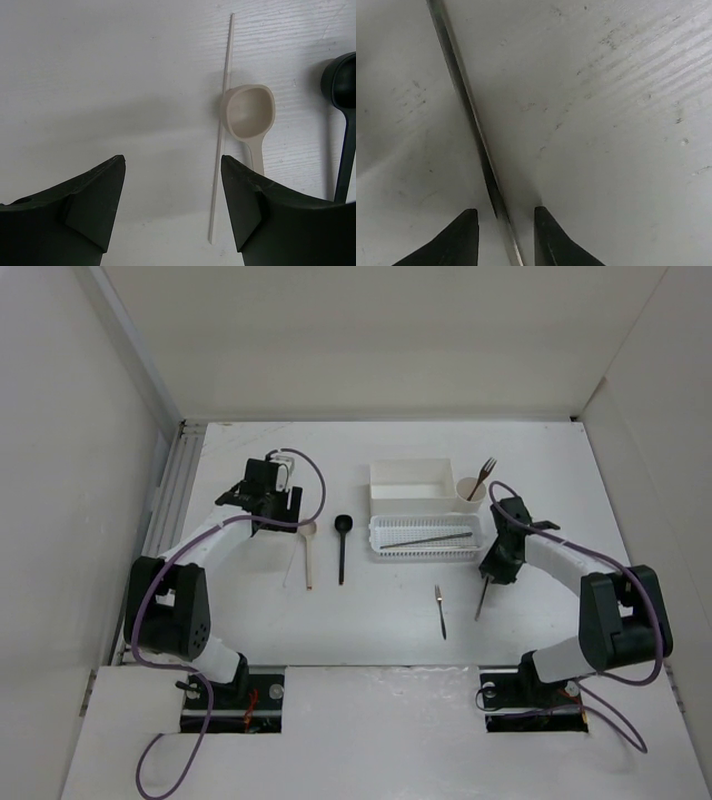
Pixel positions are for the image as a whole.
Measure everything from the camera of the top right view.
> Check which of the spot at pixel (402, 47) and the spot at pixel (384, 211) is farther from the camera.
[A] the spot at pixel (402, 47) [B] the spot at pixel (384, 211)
B
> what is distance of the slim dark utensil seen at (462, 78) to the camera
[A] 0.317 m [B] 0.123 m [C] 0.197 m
B
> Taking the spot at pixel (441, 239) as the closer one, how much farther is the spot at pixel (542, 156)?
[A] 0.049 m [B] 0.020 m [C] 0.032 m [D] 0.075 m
C
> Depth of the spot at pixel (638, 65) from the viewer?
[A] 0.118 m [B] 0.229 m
A
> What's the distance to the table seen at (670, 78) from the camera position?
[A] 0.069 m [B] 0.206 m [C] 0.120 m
C
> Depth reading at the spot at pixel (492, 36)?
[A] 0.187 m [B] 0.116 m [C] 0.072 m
B
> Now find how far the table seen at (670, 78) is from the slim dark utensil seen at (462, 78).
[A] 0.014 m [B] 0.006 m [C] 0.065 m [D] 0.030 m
C
